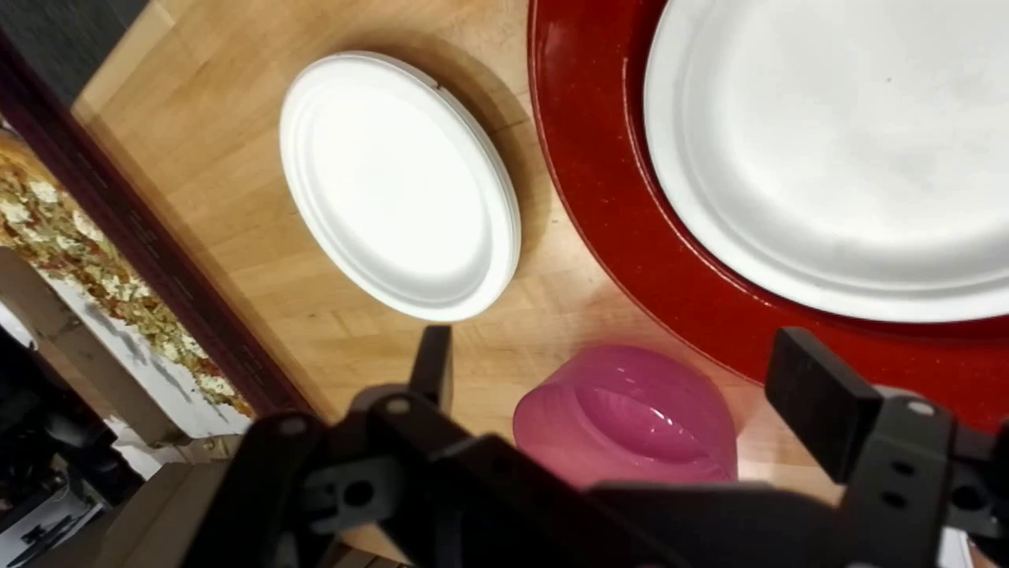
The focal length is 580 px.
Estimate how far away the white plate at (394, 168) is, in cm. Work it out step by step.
Real span ≈ 14.6 cm
Edges: (305, 69), (493, 300)
Span in the image = √((493 − 305)² + (300 − 69)²) = 298 px
Distance = focal length × real span / span in the image = 580 × 14.6 / 298 = 28.4 cm
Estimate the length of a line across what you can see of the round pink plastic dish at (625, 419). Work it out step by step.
Real span ≈ 10.8 cm
Edges: (513, 419), (728, 412)
Span in the image = √((728 − 513)² + (419 − 412)²) = 215 px
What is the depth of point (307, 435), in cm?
10.3
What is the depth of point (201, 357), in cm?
58.4
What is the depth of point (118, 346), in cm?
75.9
